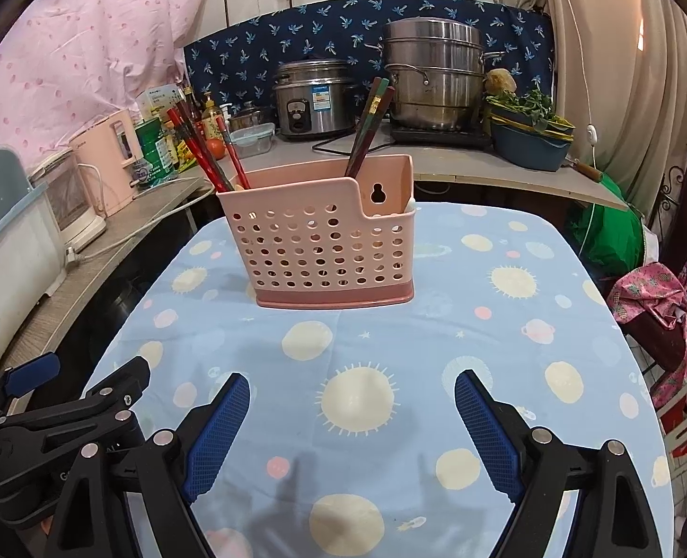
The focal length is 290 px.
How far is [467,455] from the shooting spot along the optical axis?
0.591ft

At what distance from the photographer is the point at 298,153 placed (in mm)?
727

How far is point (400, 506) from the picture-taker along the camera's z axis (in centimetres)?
15.9

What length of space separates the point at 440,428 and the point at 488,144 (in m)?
0.730

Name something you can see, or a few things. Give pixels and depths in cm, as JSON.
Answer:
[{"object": "pink utensil holder", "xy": [332, 246], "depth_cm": 27.6}, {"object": "table", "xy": [588, 322], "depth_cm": 25.4}]

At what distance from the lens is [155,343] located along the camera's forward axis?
12.13 inches

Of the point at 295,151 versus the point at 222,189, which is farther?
the point at 295,151

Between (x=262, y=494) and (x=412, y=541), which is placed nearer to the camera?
(x=412, y=541)

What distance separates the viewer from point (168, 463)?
54mm

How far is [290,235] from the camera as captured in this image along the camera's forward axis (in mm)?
272

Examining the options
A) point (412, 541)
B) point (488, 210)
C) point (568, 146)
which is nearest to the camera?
point (412, 541)

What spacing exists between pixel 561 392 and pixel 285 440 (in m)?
0.251

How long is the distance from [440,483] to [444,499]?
1.3cm

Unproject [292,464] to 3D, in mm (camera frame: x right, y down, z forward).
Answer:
(-41, 143, 194)

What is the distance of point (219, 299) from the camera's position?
1.178 ft

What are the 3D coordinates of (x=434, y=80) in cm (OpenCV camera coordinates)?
(21.5, -49.1, 57.2)

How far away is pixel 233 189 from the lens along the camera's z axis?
275 mm

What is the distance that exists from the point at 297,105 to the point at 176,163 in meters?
0.465
